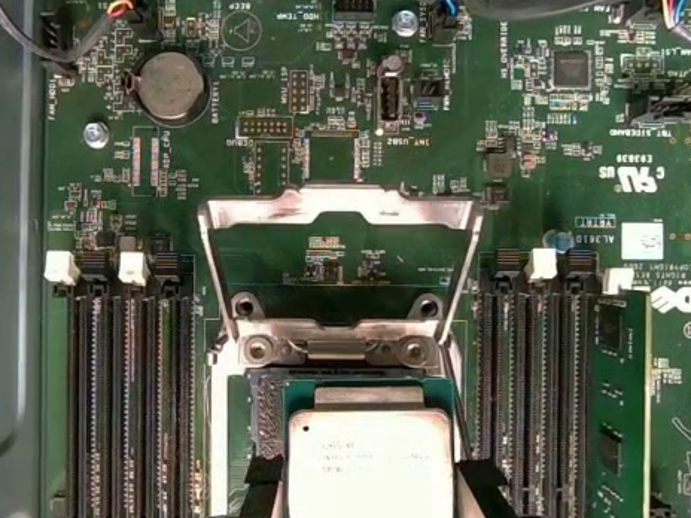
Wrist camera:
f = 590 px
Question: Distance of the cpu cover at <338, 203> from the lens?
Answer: Maybe 17.8 cm.

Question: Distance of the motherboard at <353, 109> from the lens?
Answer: Maybe 18.0 cm.

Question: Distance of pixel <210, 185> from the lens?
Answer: Maybe 17.9 cm.

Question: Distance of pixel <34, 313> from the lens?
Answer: Maybe 17.5 cm.

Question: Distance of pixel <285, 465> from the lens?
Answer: Maybe 14.4 cm.

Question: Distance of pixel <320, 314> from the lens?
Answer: Maybe 18.0 cm.

